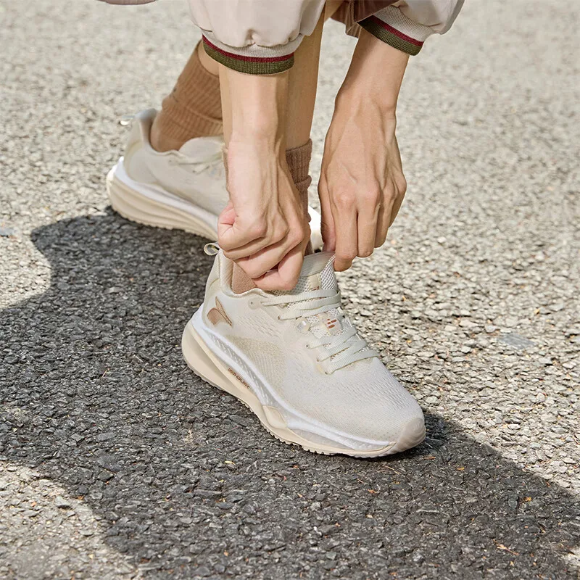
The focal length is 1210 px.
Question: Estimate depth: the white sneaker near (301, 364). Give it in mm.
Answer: About 1077 millimetres.

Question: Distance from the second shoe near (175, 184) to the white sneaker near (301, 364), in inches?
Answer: Just about 14.7 inches.

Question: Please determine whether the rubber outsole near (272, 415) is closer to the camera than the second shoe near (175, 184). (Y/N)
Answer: Y

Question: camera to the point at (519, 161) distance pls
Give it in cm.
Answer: The depth is 170.1 centimetres.

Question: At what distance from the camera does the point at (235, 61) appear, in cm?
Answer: It's 98.4 centimetres away.

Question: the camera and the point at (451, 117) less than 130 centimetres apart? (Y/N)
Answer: N

